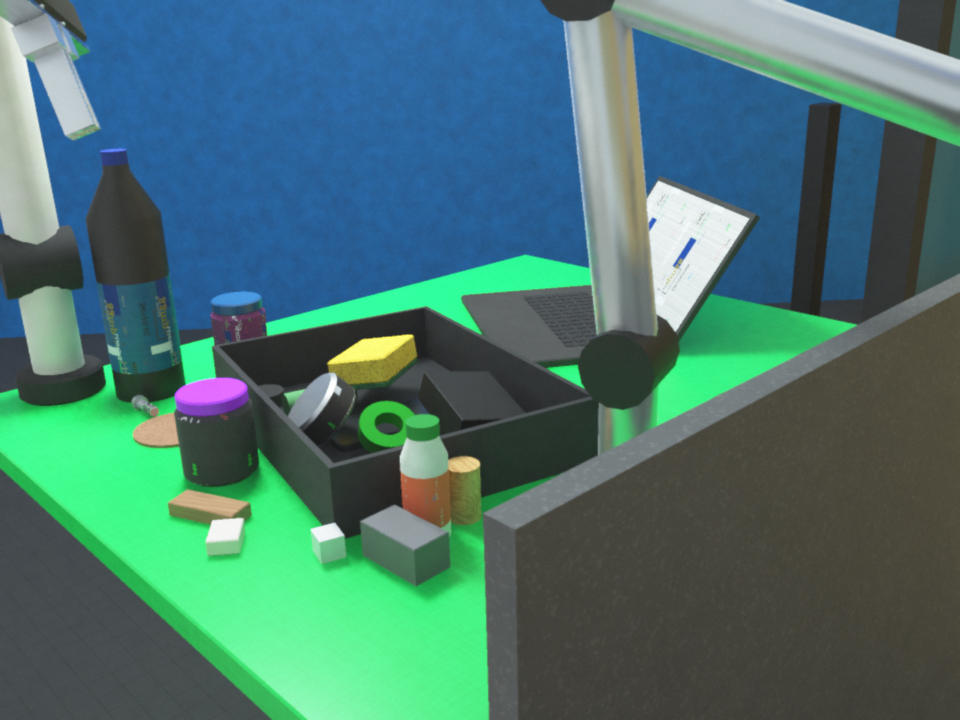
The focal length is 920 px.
How much farther away does the laptop seen at (x=680, y=275) sit than the sponge seen at (x=375, y=362)? Reply in plain English.
=> Estimated 27.2 cm.
What's the length of the vector from the bolt seen at (x=144, y=405) to the laptop seen at (x=680, y=275)? Reply in plain English.
=> Roughly 75.5 cm in a straight line.
How long would a straight line from the block seen at (x=328, y=543) to the sponge seen at (x=375, y=362) be? Reply in plain English.
=> I get 30.7 cm.
Length of the straight line joining the surface at (x=225, y=479) and the surface at (x=216, y=514)? Reply in plain English.
=> 8.0 cm or so.
Depth reading at the block seen at (x=328, y=543)? Reply in plain English.
=> Roughly 80.8 cm.
Looking at this photo, what's the depth of the bolt seen at (x=144, y=405)? Reply in plain English.
=> Roughly 113.1 cm.
How far is the surface at (x=4, y=114) from me, looking through this camera? Reply in plain English.
=> 108.7 cm, roughly.
Compare the surface at (x=808, y=622) with the surface at (x=272, y=599): which one is closer to the camera? Reply in plain English.
=> The surface at (x=808, y=622) is nearer the lens.
